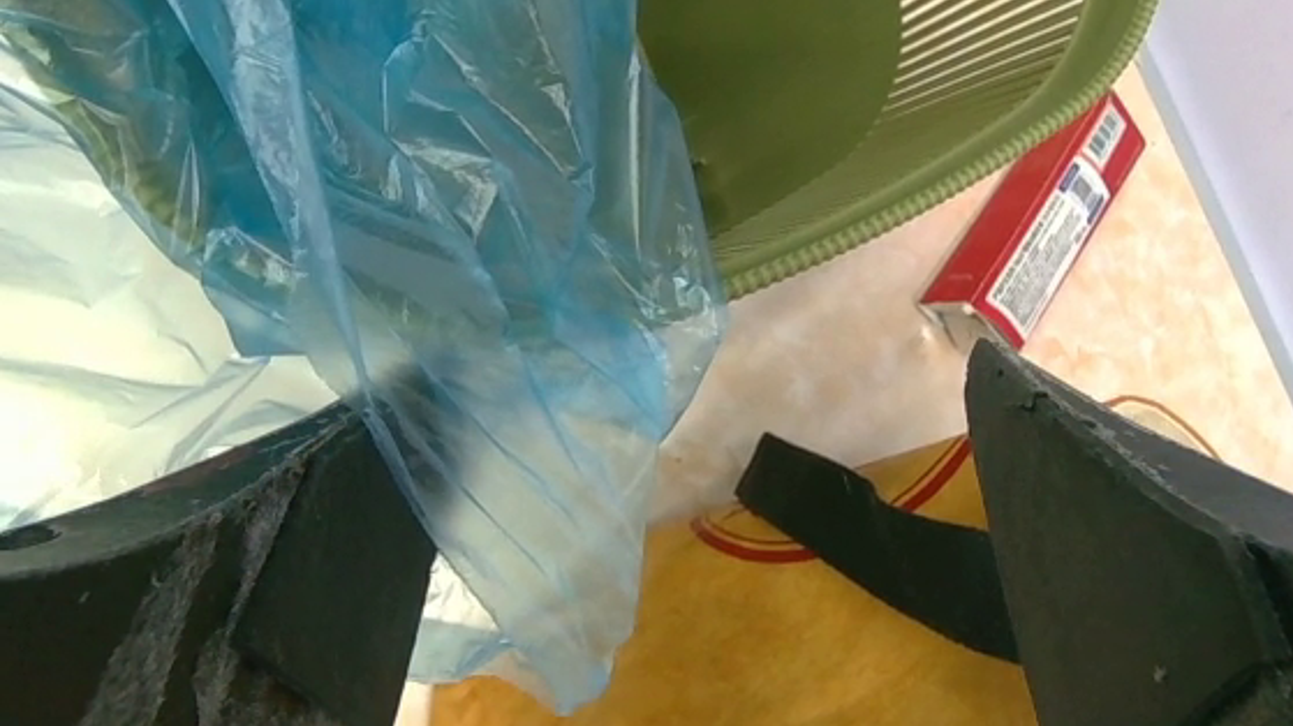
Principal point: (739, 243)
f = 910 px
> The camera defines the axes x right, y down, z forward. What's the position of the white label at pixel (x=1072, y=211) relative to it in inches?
(7.7, -0.7, 21.0)
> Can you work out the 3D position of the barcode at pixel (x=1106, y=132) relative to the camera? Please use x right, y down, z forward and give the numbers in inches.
(8.9, -2.7, 22.0)
